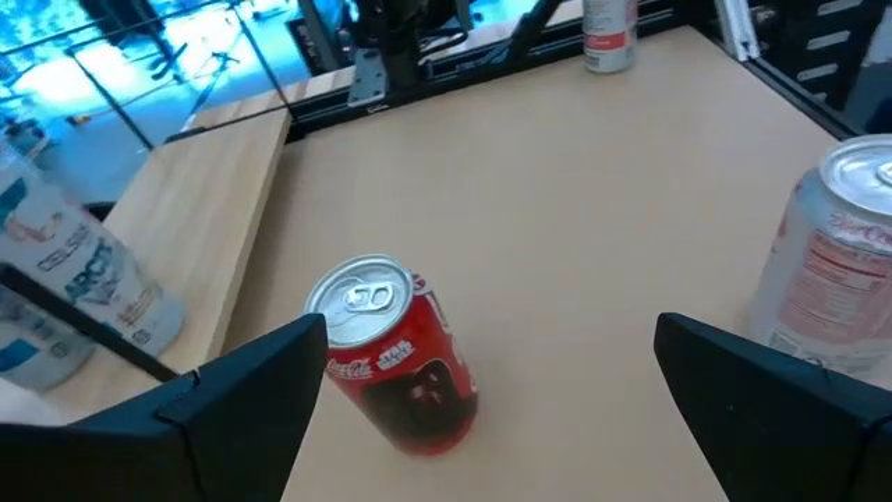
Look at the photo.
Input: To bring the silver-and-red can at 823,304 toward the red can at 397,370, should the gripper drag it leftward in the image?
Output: Yes
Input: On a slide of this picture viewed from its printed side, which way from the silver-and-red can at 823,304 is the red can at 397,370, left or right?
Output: Left
